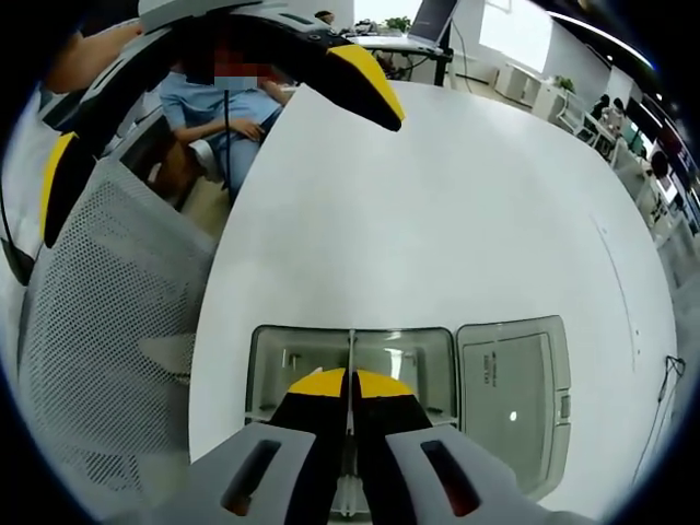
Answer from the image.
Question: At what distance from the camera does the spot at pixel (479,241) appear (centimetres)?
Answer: About 20.5 centimetres.

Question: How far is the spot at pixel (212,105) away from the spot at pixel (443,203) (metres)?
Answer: Straight line: 1.012 metres.

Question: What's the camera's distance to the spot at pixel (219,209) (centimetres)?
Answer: Its depth is about 124.6 centimetres.

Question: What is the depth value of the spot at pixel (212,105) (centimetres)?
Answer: It's 66.3 centimetres away.

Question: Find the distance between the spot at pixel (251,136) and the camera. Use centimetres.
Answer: Depth: 76.5 centimetres.

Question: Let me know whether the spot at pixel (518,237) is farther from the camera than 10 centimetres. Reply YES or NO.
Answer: YES

